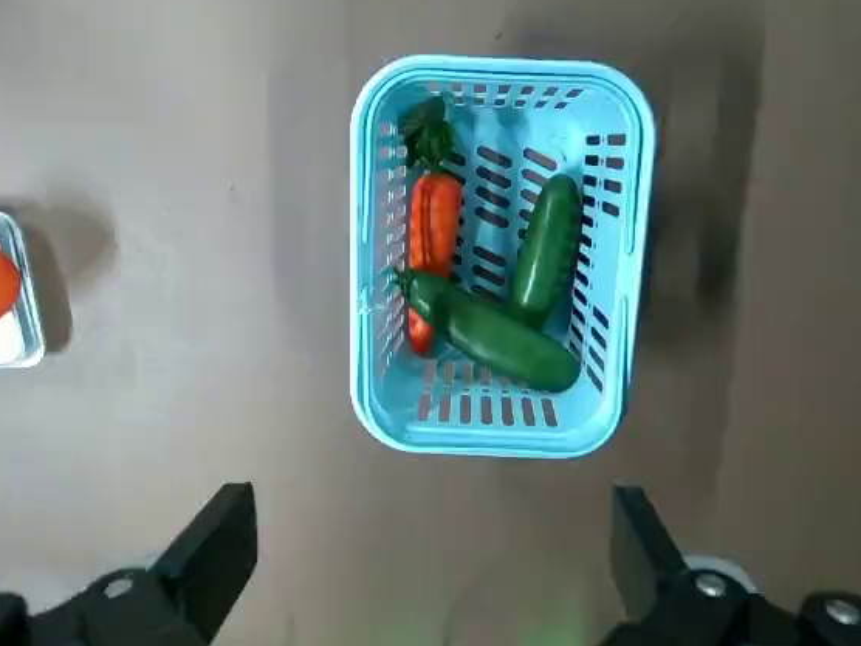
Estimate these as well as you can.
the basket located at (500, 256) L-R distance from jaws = Right 4 centimetres
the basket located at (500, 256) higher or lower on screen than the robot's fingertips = Higher
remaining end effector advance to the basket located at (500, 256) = 41 centimetres
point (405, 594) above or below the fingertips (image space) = Below
